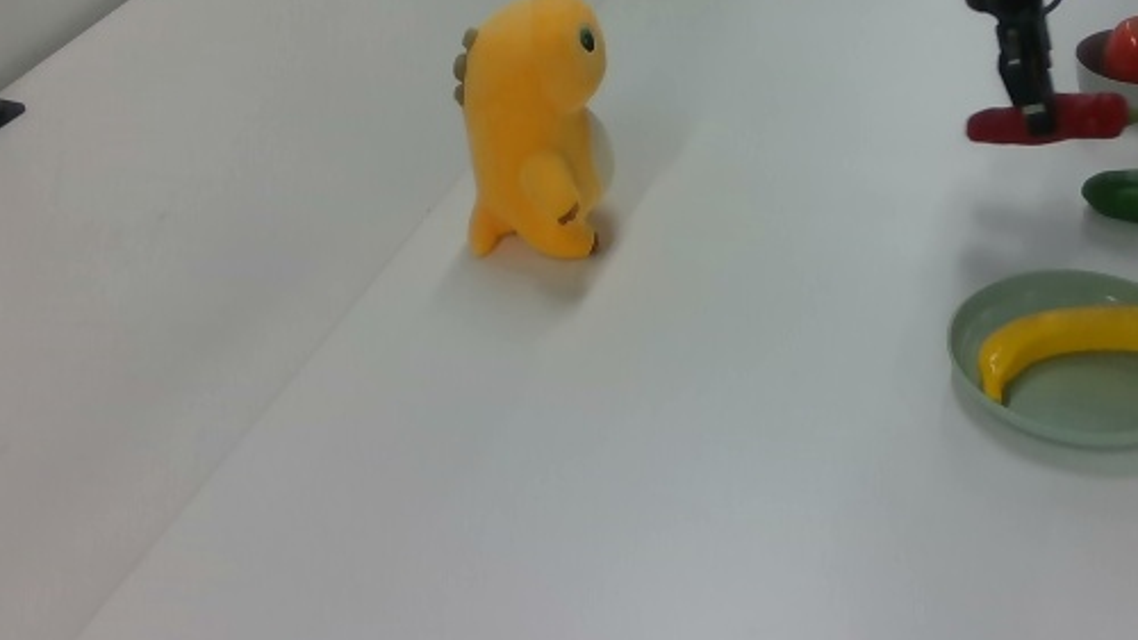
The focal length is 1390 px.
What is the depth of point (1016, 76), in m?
1.118
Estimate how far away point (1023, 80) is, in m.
1.126
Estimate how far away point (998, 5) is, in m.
1.113
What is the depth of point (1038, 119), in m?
1.174
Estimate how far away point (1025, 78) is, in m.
1.119
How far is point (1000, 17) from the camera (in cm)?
111.8
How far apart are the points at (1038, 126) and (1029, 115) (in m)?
0.015
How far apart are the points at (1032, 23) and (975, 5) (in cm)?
5.1
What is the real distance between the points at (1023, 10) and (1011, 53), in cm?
3.5
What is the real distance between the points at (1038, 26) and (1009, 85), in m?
0.055
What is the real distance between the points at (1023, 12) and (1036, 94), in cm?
6.9
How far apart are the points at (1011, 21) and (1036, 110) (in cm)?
9.3
